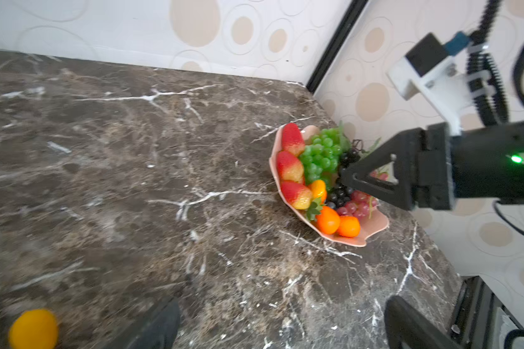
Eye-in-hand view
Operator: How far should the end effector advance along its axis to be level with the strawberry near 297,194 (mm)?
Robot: That'd be 212 millimeters.
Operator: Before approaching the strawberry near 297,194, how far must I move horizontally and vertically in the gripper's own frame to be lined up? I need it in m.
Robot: You'd move 0.027 meters right and 0.059 meters down.
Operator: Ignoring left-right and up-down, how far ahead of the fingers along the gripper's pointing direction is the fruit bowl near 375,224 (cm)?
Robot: 24.9 centimeters forward.
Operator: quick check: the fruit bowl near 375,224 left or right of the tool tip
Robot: The fruit bowl near 375,224? right.
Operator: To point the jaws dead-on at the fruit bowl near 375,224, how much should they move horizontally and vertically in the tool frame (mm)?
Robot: You'd move 172 millimeters right and 138 millimeters down.
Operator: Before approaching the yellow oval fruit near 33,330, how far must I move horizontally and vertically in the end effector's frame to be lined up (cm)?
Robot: Shift 19.7 centimeters left and 8.3 centimeters down.
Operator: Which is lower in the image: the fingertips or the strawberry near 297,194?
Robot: In the image, the fingertips appear lower than the strawberry near 297,194.
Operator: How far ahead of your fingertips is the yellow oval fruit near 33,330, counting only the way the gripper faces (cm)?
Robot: Estimated 4.4 centimeters.
